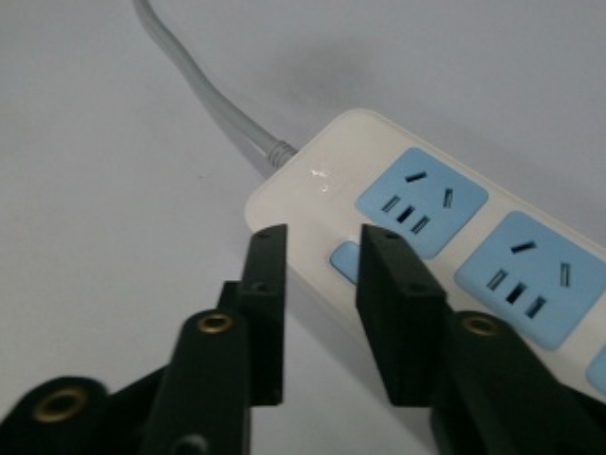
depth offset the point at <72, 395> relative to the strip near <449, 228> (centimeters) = -8.2
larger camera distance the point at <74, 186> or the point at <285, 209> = point at <74, 186>
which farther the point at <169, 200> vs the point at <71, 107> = point at <71, 107>
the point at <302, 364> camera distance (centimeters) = 15.5
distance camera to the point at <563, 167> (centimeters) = 17.6
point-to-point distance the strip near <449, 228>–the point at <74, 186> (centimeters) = 18.9
